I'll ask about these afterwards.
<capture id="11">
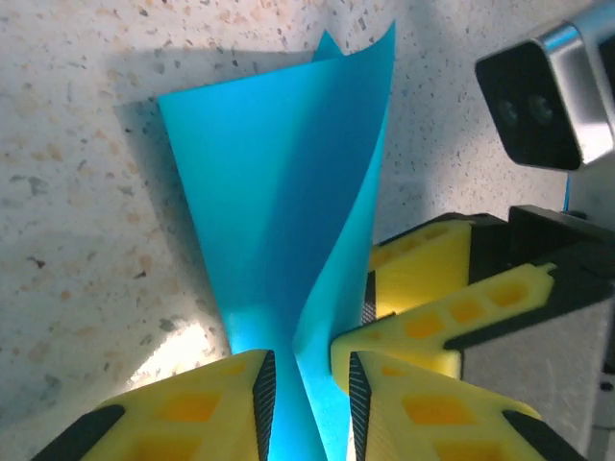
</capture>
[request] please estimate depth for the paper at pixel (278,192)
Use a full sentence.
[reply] The paper at pixel (278,192) lies at roughly 11.1 centimetres from the camera.
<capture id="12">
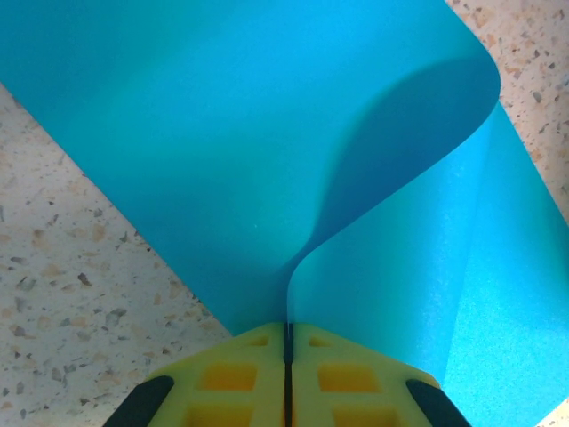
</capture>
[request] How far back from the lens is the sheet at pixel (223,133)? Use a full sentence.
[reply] The distance between the camera and the sheet at pixel (223,133) comes out to 8.3 centimetres.
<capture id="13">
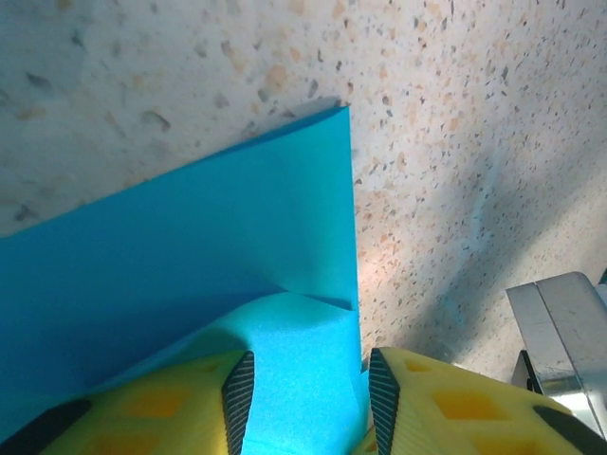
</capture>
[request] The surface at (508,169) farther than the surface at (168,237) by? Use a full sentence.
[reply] Compared with the surface at (168,237), the surface at (508,169) is farther from the lens by 8.4 centimetres.
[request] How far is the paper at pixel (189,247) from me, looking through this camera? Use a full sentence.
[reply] The distance between the camera and the paper at pixel (189,247) comes out to 6.9 centimetres.
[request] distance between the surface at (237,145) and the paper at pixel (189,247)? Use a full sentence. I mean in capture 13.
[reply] Going straight from the surface at (237,145) to the paper at pixel (189,247) covers 2.1 centimetres.
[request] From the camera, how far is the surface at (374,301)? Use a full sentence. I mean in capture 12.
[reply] From the lens, the surface at (374,301) is about 9.4 centimetres away.
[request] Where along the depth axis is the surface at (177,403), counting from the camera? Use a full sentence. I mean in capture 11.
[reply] Seen from the camera, the surface at (177,403) lies at a depth of 6.5 centimetres.
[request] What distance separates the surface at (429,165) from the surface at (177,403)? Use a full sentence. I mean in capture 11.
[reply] The surface at (429,165) and the surface at (177,403) sit about 16.9 centimetres from each other.
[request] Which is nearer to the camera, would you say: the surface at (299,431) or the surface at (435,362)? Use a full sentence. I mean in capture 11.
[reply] Looking at the surface at (299,431) and the surface at (435,362), what sits nearer the lens is the surface at (435,362).
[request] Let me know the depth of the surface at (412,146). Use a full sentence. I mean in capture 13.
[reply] Relative to the camera, the surface at (412,146) sits at a depth of 10.1 centimetres.
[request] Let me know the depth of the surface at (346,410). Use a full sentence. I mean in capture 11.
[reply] From where the picture was taken, the surface at (346,410) is about 12.1 centimetres away.
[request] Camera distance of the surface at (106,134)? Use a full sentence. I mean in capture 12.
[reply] The z-distance from the camera to the surface at (106,134) is 7.9 centimetres.
